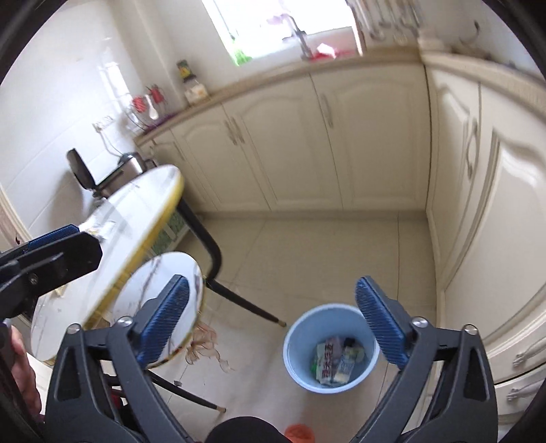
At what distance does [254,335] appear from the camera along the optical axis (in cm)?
74.1

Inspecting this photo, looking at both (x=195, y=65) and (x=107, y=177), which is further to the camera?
(x=195, y=65)

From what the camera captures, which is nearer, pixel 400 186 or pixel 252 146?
pixel 400 186

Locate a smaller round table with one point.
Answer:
(177, 264)

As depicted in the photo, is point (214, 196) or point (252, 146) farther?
point (214, 196)

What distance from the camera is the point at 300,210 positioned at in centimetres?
108.3

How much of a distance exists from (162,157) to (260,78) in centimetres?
83.3

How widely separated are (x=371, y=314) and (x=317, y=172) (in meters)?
0.851

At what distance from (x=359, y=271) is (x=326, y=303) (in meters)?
0.195

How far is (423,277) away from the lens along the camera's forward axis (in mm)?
644

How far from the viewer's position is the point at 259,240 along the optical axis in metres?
1.137

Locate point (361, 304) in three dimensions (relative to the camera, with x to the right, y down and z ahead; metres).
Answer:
(0.049, 0.046, 0.099)

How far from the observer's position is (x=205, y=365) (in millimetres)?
682

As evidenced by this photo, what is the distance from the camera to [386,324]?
0.071 metres

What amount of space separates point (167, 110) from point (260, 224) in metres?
1.060

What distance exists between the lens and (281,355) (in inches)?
25.51

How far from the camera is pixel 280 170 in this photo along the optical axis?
957mm

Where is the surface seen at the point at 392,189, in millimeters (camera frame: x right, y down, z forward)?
(522, -128, 784)
